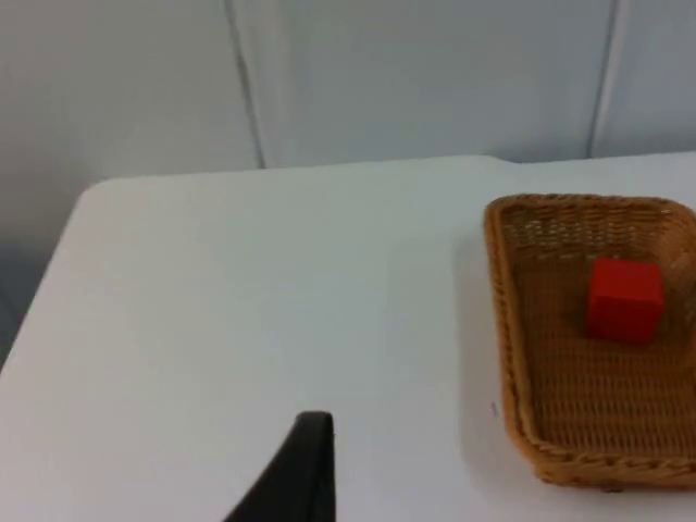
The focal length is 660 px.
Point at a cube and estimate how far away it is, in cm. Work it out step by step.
Position in the image: (624, 294)
Opposite edges: (621, 340), (630, 261)
Size in the image = sqrt((630 - 621)**2 + (340 - 261)**2) = 80 px
Actual size ~ 6.4 cm
Distance = focal length * actual size / size in the image = 660 * 6.4 / 80 = 52.8 cm
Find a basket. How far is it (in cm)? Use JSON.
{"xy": [600, 412], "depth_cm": 50.2}
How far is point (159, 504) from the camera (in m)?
0.48
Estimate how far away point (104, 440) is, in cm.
51.9
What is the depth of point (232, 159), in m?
0.79
